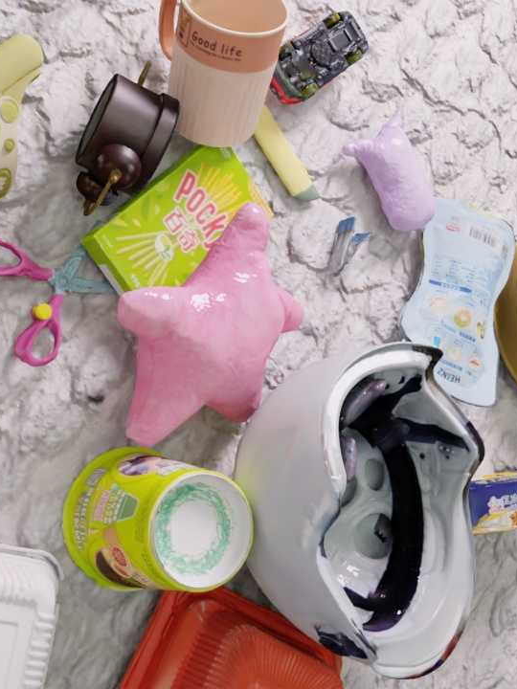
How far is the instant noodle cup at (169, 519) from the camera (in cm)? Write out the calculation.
Edges: (62, 519), (252, 519)
True size ≈ 13.7 cm
Apparent size = 252 − 62 = 190 px
Focal length ≈ 880 px
Distance from the camera = focal length × true size / apparent size = 880 × 13.7 / 190 = 63.5 cm
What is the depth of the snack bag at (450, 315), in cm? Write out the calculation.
Edges: (471, 206), (447, 394)
True size ≈ 18.2 cm
Apparent size = √((471 − 447)² + (394 − 206)²) = 190 px
Distance from the camera = focal length × true size / apparent size = 880 × 18.2 / 190 = 84.3 cm
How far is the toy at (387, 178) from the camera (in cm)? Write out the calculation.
Edges: (370, 138), (423, 228)
True size ≈ 9.9 cm
Apparent size = √((423 − 370)² + (228 − 138)²) = 104 px
Distance from the camera = focal length × true size / apparent size = 880 × 9.9 / 104 = 83.8 cm
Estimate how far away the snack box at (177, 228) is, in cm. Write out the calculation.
Edges: (106, 280), (247, 172)
True size ≈ 14.4 cm
Apparent size = √((247 − 106)² + (280 − 172)²) = 178 px
Distance from the camera = focal length × true size / apparent size = 880 × 14.4 / 178 = 71.2 cm
